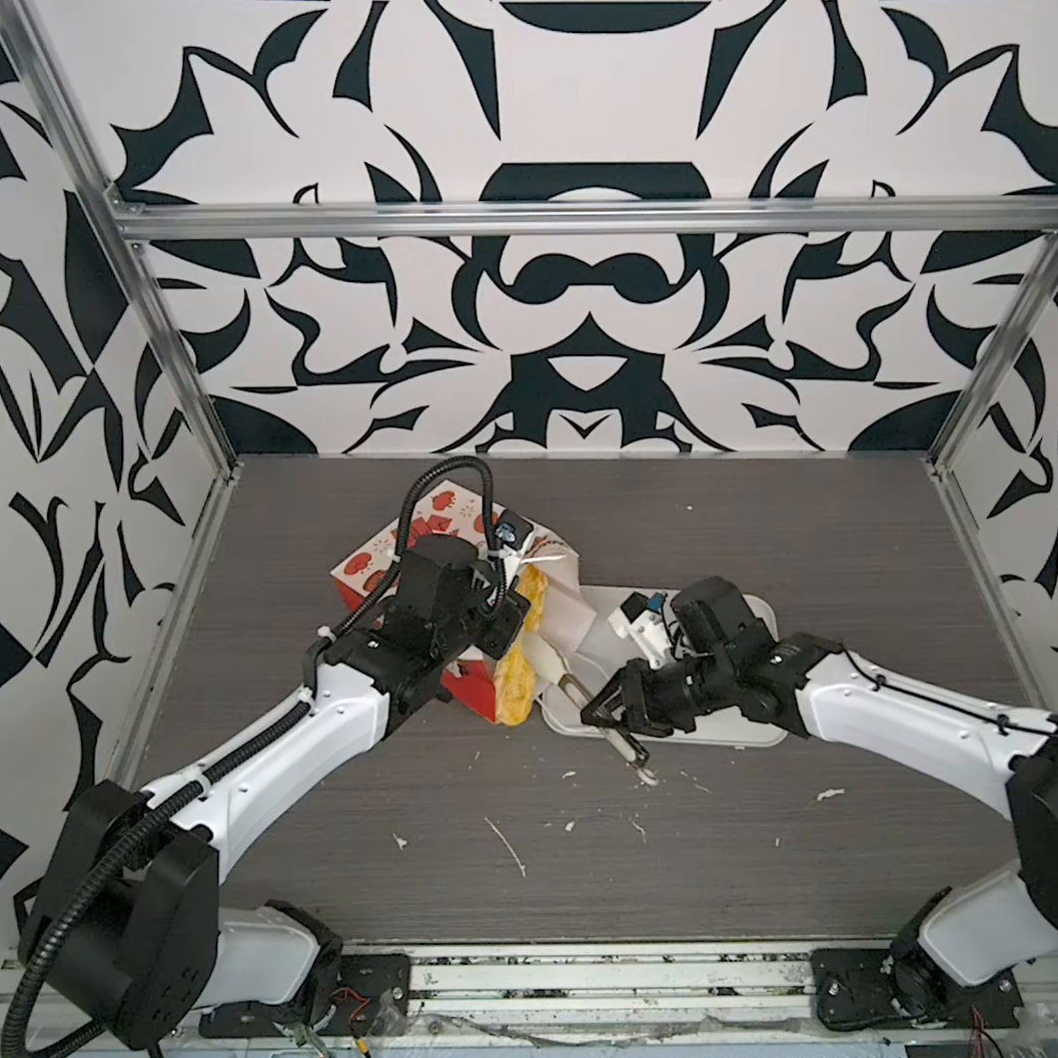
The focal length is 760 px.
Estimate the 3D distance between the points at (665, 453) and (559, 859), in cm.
66.8
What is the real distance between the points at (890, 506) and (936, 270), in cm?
36.4
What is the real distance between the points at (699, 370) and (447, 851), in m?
0.761
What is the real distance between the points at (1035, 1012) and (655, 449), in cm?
85.3
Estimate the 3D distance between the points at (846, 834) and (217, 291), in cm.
105.7
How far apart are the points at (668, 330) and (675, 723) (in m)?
0.593
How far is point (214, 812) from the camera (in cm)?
45.2
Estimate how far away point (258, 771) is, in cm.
48.6
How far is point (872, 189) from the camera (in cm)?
94.4
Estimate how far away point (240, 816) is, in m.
0.459
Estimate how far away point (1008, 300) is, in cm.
105.8
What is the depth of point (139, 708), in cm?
100.4
